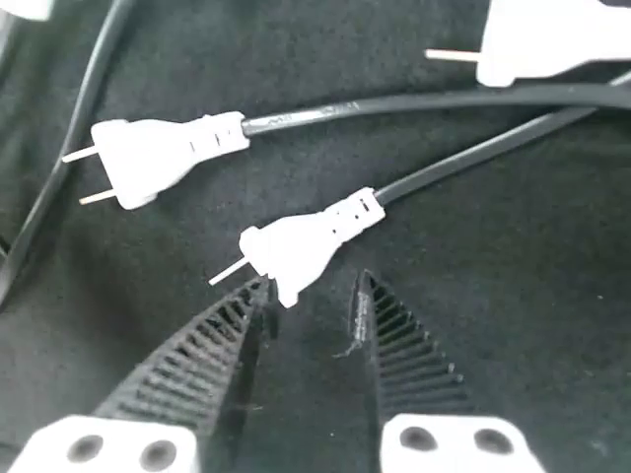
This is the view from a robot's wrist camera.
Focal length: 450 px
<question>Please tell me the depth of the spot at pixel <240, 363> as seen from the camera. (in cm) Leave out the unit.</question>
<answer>9.6</answer>
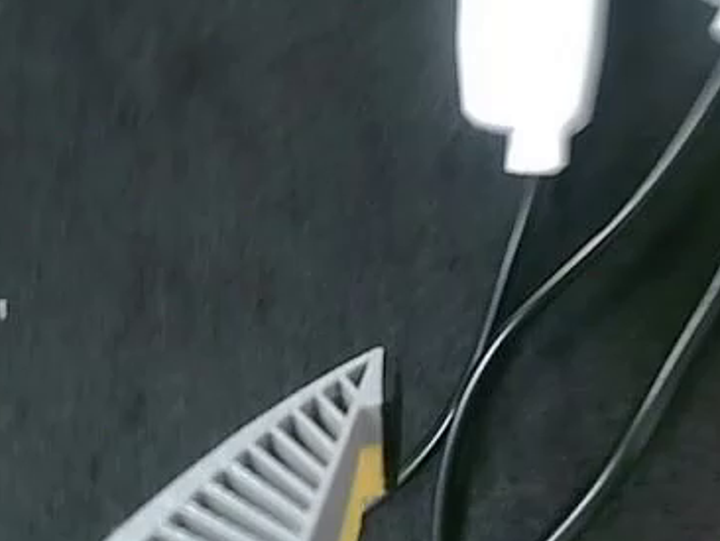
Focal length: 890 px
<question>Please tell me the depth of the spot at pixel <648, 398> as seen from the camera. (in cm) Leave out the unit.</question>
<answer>17.1</answer>
